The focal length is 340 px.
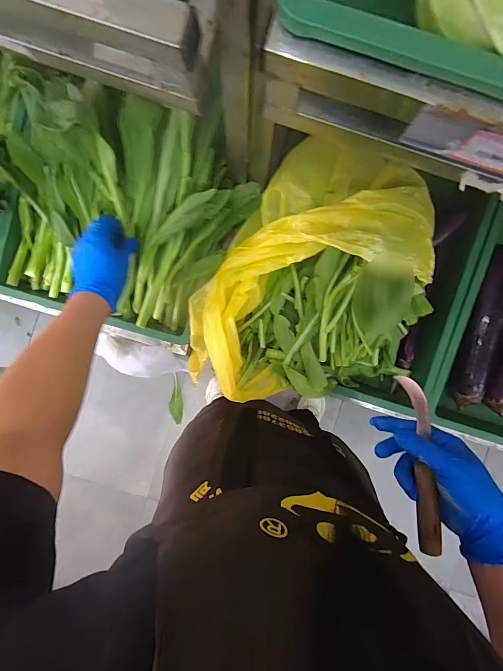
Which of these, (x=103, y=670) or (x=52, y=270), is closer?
(x=103, y=670)

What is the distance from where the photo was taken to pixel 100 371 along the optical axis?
1207 millimetres

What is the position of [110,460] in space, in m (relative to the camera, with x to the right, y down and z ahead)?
(-0.477, 0.423, 1.153)

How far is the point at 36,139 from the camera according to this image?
566 mm

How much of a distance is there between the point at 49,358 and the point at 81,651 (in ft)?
0.789

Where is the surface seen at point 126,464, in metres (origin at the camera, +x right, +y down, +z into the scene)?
(-0.418, 0.430, 1.145)

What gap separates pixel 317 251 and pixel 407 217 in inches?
4.77

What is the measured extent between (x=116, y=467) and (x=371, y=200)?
3.658ft

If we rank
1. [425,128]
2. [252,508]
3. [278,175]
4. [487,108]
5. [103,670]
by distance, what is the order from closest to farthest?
1. [103,670]
2. [487,108]
3. [425,128]
4. [252,508]
5. [278,175]

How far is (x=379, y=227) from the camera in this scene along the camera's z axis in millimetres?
432

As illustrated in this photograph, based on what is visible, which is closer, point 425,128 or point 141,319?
point 425,128

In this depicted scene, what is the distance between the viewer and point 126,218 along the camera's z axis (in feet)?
1.664

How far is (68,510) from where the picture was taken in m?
1.096

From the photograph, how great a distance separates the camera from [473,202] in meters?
0.582

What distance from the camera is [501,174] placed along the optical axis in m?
0.260

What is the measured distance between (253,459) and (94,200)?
437 millimetres

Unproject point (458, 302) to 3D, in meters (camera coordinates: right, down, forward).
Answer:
(0.341, -0.055, 0.562)

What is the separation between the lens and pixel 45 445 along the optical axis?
11.73 inches

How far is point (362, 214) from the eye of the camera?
437 mm

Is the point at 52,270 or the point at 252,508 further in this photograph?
the point at 52,270

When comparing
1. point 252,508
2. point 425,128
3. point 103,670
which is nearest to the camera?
point 103,670

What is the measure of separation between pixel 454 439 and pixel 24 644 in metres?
0.389

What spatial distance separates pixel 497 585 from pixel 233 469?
0.865ft
